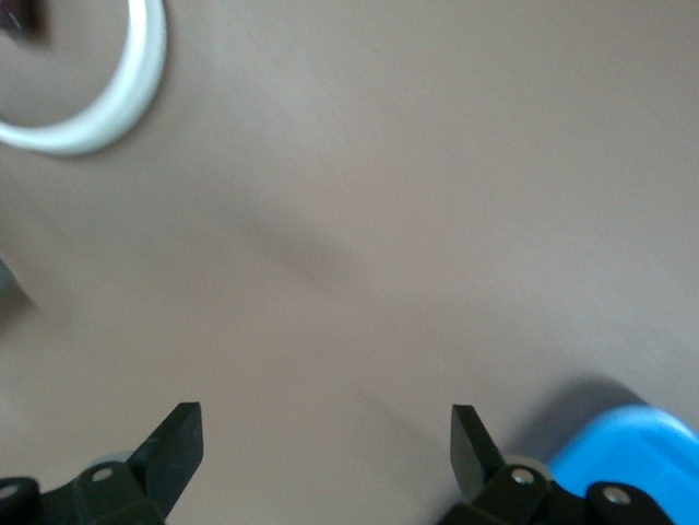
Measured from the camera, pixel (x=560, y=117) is 10in away.
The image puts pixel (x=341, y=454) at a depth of 12in.
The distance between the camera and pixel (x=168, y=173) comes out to 12in.
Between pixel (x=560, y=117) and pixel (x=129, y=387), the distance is 14in.
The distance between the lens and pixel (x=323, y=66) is 11in.
